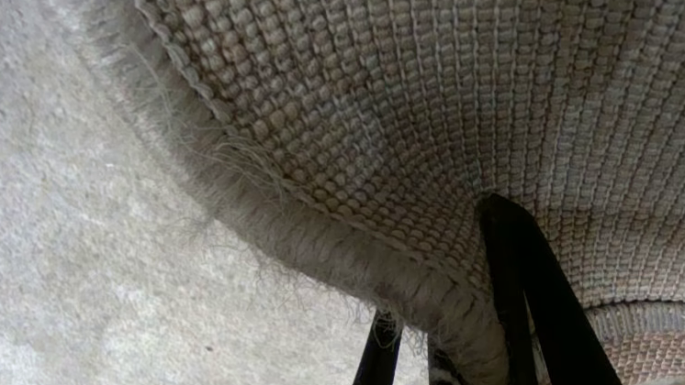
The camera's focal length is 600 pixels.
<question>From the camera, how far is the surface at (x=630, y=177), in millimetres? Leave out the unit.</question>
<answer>156</answer>
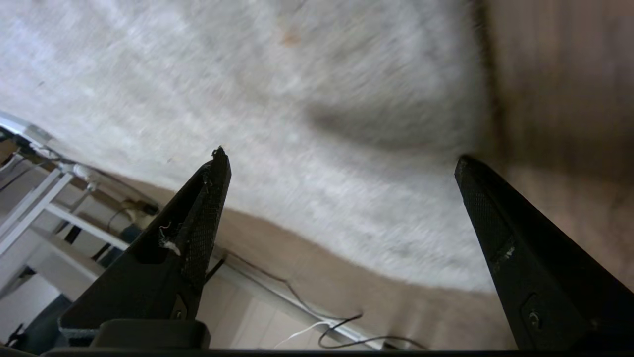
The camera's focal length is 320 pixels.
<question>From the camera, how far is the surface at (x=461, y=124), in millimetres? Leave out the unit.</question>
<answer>133</answer>
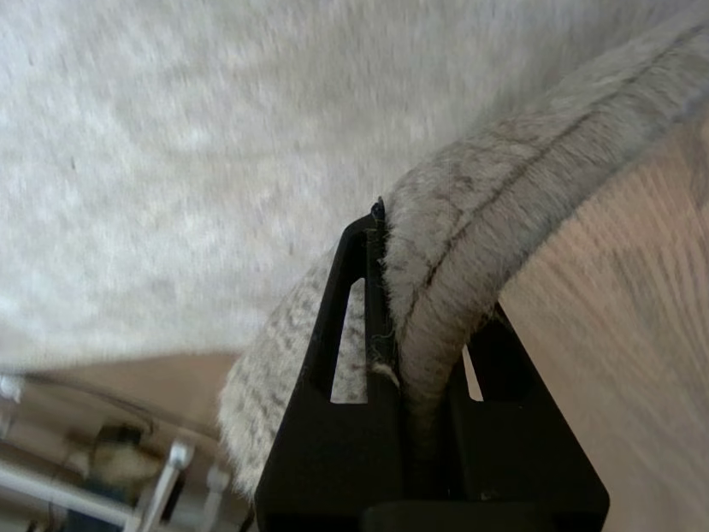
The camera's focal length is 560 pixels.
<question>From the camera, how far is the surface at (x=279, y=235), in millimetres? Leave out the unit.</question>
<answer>380</answer>
